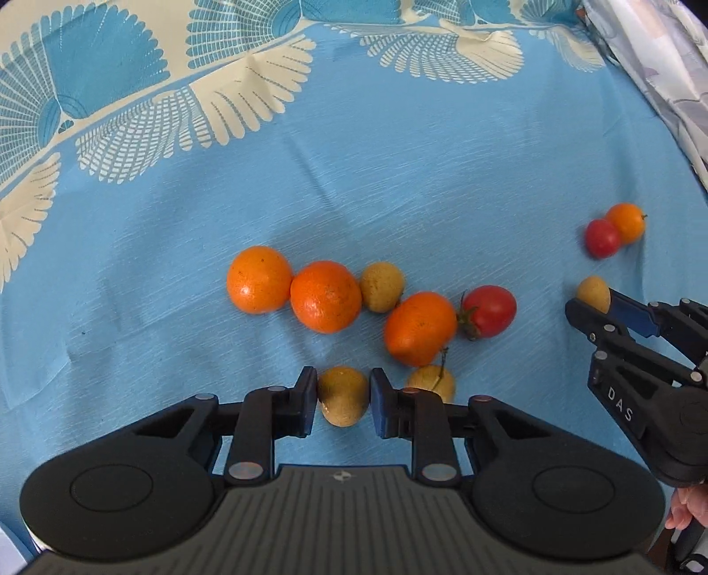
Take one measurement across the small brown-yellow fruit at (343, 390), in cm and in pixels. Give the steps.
Physical size ~ 2.6 cm
Opposite edges: (343, 366), (343, 427)
Size in the image = 427 - 366 = 61 px
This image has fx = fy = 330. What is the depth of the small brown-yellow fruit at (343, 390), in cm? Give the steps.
Depth = focal length * physical size / size in the image = 330 * 2.6 / 61 = 14.1 cm
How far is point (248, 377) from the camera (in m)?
0.162
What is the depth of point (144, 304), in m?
0.173
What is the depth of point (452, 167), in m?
0.214
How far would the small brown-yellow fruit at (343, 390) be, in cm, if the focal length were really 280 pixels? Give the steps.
Depth = focal length * physical size / size in the image = 280 * 2.6 / 61 = 11.9 cm
